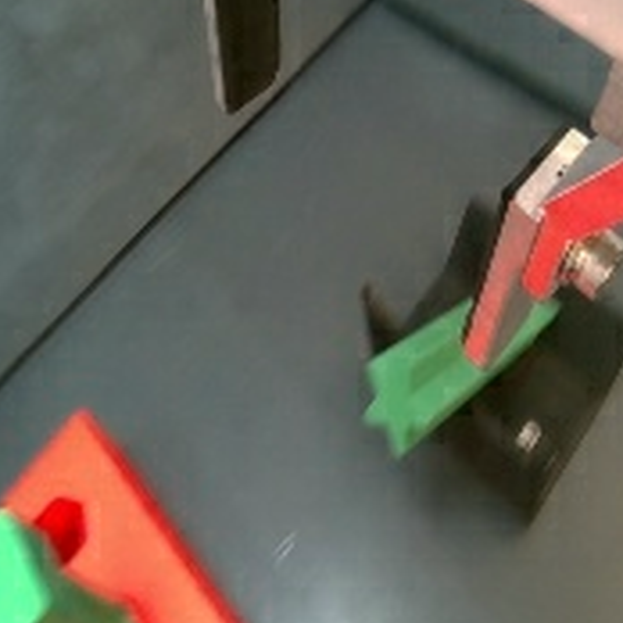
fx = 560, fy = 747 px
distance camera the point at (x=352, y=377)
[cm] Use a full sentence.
In this image, the depth of the point at (x=352, y=377) is roughly 38.0 centimeters.

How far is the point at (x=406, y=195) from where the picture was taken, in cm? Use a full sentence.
The camera sees the point at (x=406, y=195) at a depth of 43.5 centimeters.

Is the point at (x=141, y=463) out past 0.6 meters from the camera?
No.

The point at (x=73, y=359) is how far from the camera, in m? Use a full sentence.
The point at (x=73, y=359) has a depth from the camera of 0.432 meters.

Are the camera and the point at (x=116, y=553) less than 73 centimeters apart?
Yes.

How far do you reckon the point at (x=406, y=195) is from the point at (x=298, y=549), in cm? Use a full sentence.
The 3D distance between the point at (x=406, y=195) and the point at (x=298, y=549) comes to 21.6 centimeters.

